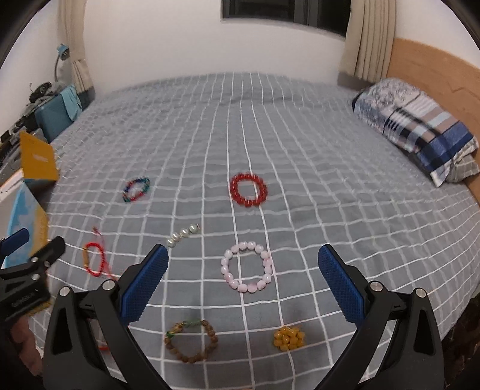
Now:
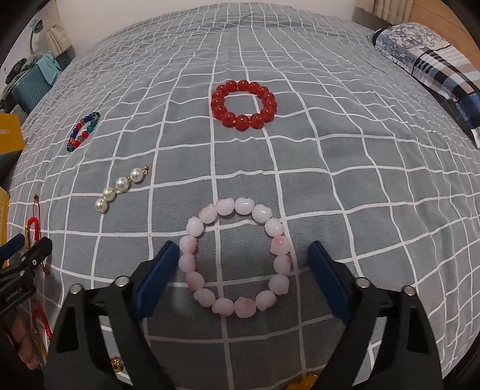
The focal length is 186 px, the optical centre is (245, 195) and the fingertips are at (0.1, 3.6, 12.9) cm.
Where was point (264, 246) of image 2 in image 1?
[260, 263]
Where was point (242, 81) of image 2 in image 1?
[247, 174]
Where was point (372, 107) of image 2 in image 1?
[330, 184]
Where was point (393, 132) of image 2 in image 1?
[340, 200]
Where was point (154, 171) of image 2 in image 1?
[202, 228]
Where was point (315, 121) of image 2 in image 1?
[288, 201]
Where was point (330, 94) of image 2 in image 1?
[302, 179]
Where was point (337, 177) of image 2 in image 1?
[298, 232]
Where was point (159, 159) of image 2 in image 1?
[204, 221]
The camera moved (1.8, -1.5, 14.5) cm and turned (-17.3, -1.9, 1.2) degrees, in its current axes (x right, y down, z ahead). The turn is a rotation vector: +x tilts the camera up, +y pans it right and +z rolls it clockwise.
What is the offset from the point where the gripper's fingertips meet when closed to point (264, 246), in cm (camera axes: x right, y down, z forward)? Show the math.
In image 1: (260, 263)
Lens distortion: too large to triangulate
Depth by eye ≈ 11.1 cm
Right of the camera = (x − centre x) × depth / focal length = (264 − 245) × 11.1 / 186 = 1.1 cm
Down from the camera = (y − centre y) × depth / focal length = (246 − 195) × 11.1 / 186 = 3.0 cm
From the fingertips = (right, down, depth) − fingertips = (1.1, 3.0, 11.1) − (0.1, 3.6, 12.9) = (1.0, -0.6, -1.8) cm
If I closed now, would that point be between the fingertips? yes
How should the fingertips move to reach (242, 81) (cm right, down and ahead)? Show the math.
In image 1: (247, 174)
Lens distortion: too large to triangulate
Depth by eye ≈ 18.6 cm
Right of the camera ≈ -0.3 cm
Down from the camera ≈ -13.3 cm
From the fingertips = (right, down, depth) − fingertips = (-0.3, -13.3, 18.6) − (0.1, 3.6, 12.9) = (-0.4, -16.9, 5.7) cm
If I closed now, would that point be between the fingertips? no
